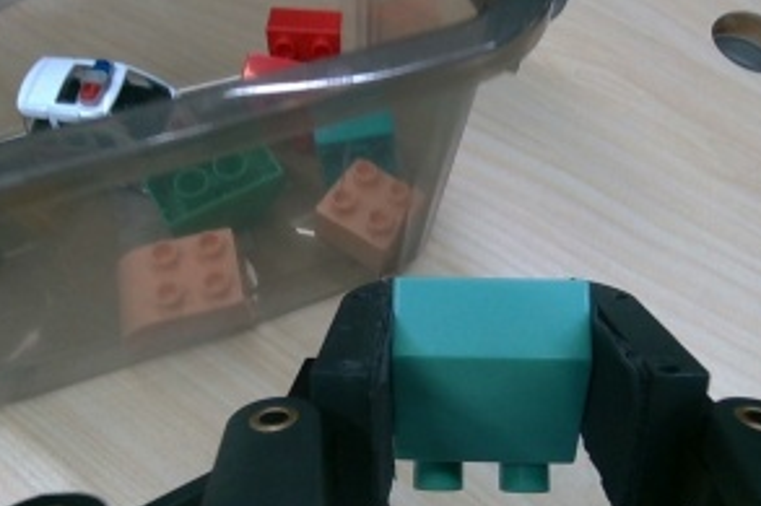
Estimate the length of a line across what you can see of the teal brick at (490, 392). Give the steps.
Physical span: about 3.0 cm
Edge pixels: (489, 460), (493, 281)
Apparent span = sqrt((493 - 489)^2 + (460 - 281)^2) = 179 px
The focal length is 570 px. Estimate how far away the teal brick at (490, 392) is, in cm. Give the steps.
Distance = focal length * physical span / apparent span = 570 * 3.0 / 179 = 9.6 cm
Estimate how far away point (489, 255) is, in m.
0.244
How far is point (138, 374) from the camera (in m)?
0.211
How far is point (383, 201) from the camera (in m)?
0.176
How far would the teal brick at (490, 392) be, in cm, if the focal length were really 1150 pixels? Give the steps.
Distance = focal length * physical span / apparent span = 1150 * 3.0 / 179 = 19.3 cm
